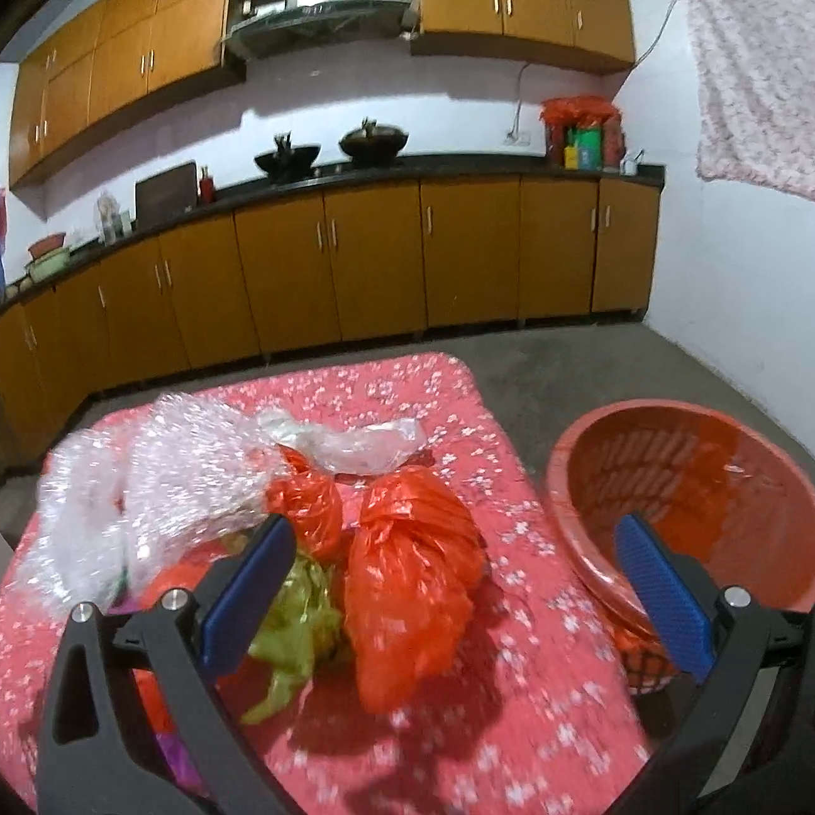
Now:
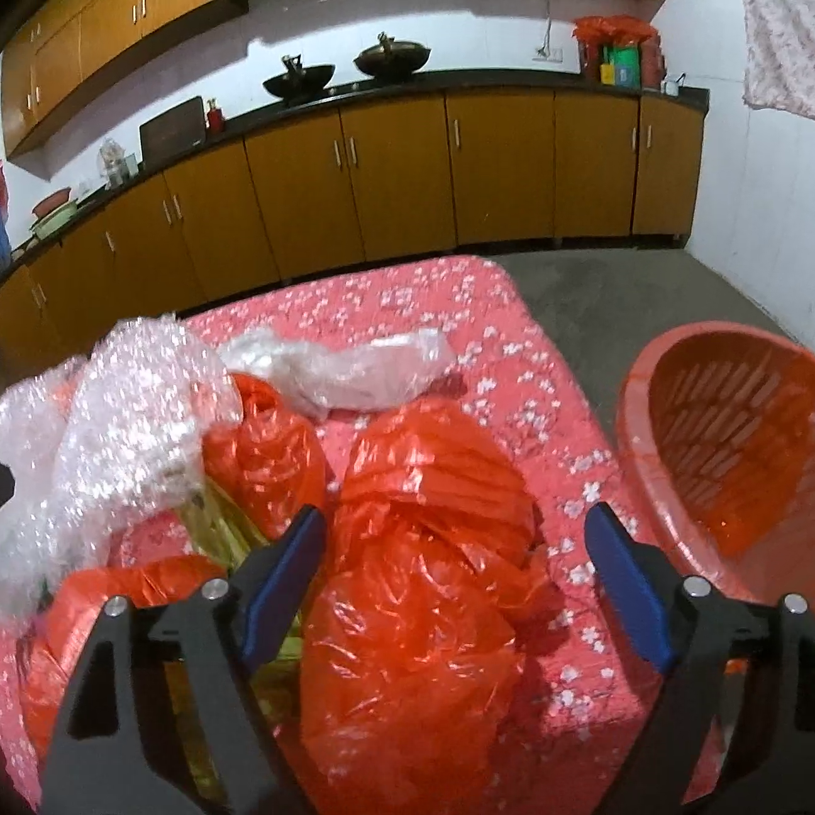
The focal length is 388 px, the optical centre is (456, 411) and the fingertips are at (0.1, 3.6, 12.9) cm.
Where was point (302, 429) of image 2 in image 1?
[328, 484]
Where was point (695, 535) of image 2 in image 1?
[595, 552]
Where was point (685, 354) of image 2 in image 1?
[608, 428]
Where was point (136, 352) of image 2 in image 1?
[194, 421]
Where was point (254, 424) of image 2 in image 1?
[296, 479]
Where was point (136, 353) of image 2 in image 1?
[195, 422]
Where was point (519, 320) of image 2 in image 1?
[474, 408]
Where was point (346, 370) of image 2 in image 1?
[349, 446]
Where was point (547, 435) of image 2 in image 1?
[491, 491]
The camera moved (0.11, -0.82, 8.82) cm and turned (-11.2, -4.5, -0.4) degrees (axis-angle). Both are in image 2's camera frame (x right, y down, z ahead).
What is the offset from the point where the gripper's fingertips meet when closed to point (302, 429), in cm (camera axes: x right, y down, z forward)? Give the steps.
Match in image 1: (328, 484)
Lens distortion: small
Without the rotation = (328, 484) rotated by (11.2, 4.5, 0.4) degrees = (363, 406)
Shift in x = 363 - 302 = 61 px
Pixels from centre = 363 - 456 = -93 px
Depth = (focal length × move right - pixels from centre × move ahead) / shift = (388 × 0.11 - (-93) × 8.82) / 61 = (42.68 - (-820.26)) / 61 = 862.94 / 61 = 14.1 cm
Right of the camera ≈ -5.9 cm
Down from the camera ≈ 0.7 cm
From the fingertips = (right, down, depth) - fingertips = (-5.9, 0.7, 14.1) - (0.1, 3.6, 12.9) = (-6.0, -2.9, 1.2) cm
If I closed now, would that point be between the fingertips? no
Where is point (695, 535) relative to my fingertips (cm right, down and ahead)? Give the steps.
Match in image 1: (595, 552)
Lens distortion: too large to triangulate
Depth ≈ 13.9 cm
Right of the camera ≈ 10.4 cm
Down from the camera ≈ 5.4 cm
From the fingertips = (right, down, depth) - fingertips = (10.4, 5.4, 13.9) - (0.1, 3.6, 12.9) = (10.3, 1.8, 1.0) cm
If I closed now, would that point be between the fingertips? no
